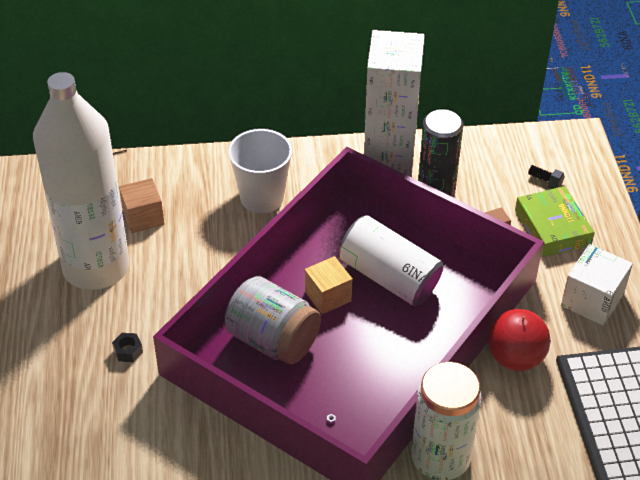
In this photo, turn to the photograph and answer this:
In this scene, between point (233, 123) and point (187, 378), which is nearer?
point (187, 378)

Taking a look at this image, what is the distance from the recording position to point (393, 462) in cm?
143.0

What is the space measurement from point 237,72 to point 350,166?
472 mm

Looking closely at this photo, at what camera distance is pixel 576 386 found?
1.487m

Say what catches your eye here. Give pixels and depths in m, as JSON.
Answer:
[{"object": "nut", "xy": [126, 341], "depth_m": 1.538}, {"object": "jar", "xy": [445, 421], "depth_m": 1.325}]

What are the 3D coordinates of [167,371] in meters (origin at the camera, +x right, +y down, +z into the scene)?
(-0.182, 0.157, 1.493)

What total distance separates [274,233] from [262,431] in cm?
27.6

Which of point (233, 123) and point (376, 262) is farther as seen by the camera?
point (233, 123)

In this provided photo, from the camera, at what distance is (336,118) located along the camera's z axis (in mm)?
2187

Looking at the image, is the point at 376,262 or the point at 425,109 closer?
the point at 376,262

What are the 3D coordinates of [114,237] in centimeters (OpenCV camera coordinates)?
(-25.7, -0.3, 156.0)

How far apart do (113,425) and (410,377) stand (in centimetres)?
35.8

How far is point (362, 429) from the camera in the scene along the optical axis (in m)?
1.458

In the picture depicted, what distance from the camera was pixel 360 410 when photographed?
147.6 cm

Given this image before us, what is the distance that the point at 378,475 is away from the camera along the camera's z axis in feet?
4.598

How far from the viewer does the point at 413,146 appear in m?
1.674

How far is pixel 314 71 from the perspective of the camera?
2.104 meters

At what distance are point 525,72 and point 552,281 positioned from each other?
0.637m
